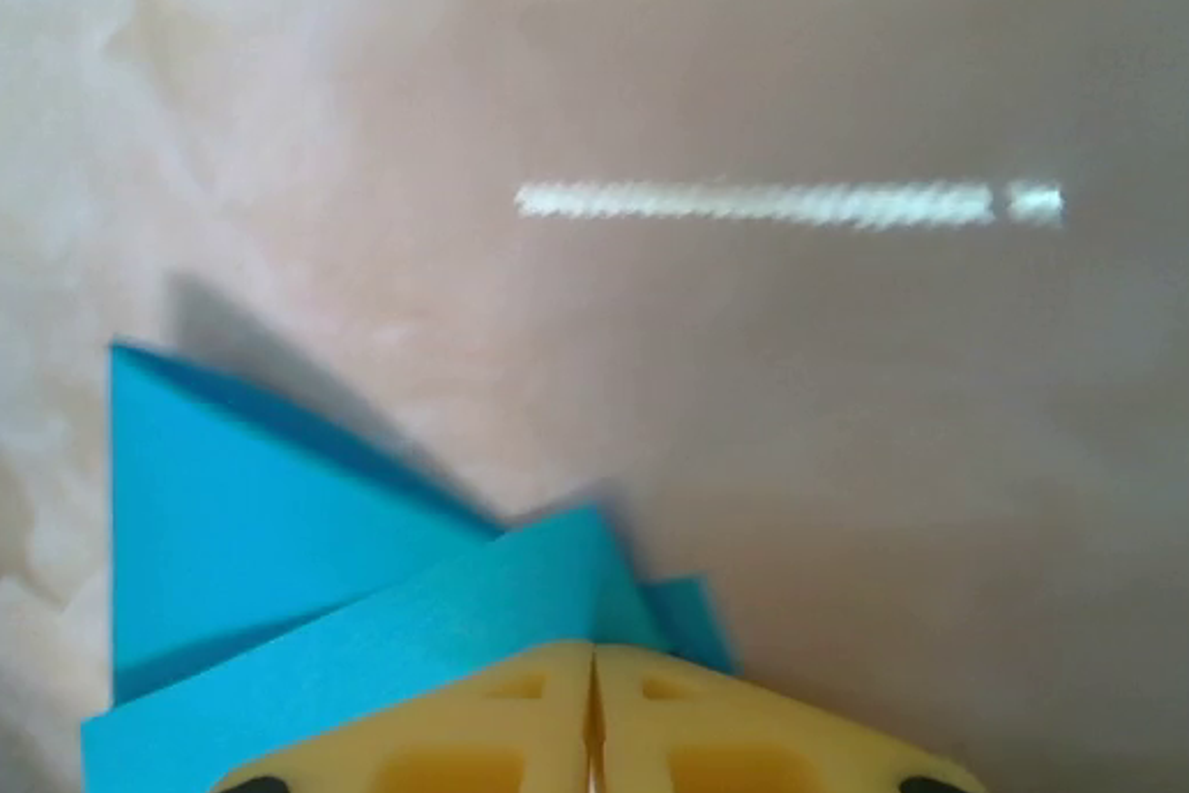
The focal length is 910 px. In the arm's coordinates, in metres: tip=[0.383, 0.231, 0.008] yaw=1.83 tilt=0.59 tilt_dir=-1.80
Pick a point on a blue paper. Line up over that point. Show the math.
Blue paper: at (554, 582)
Going straight down, the gripper lands at: (611, 674)
Error right in the picture ≈ -0.005 m
Error up in the picture ≈ 0.011 m
Picture right, in the arm's axes = (cos(yaw), sin(yaw)) = (cos(1.83), sin(1.83)) = (-0.256, 0.967)
Picture up, in the arm's axes = (-sin(yaw), cos(yaw)) = (-0.967, -0.256)
Move = error right · picture right + error up · picture up = -0.005 · (-0.256, 0.967) + 0.011 · (-0.967, -0.256) = (-0.009, -0.008) m
Goal = tip + move = (0.383, 0.231) + (-0.009, -0.008) = (0.374, 0.223) m
Distance to move = √((-0.009)² + (-0.008)²) = 0.012 m
Lined up already (within 0.02 m)? 0.012 < 0.02, so yes
